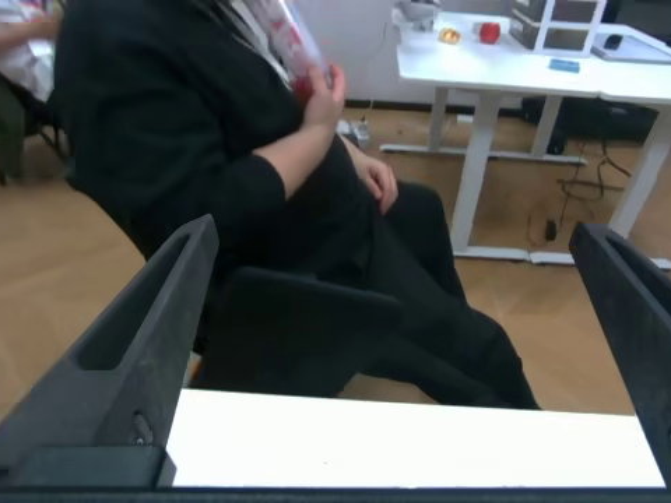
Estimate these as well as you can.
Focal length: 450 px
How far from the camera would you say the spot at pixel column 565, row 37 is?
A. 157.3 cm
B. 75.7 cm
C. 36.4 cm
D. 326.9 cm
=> A.
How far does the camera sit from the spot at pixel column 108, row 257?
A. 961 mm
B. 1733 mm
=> B.
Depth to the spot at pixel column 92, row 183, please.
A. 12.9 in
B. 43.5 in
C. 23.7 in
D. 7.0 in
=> C.
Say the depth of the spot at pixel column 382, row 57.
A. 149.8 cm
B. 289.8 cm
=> B.
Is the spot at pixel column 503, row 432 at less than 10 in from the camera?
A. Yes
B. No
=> B.
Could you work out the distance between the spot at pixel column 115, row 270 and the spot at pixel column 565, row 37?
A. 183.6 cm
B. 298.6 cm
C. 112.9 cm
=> A.
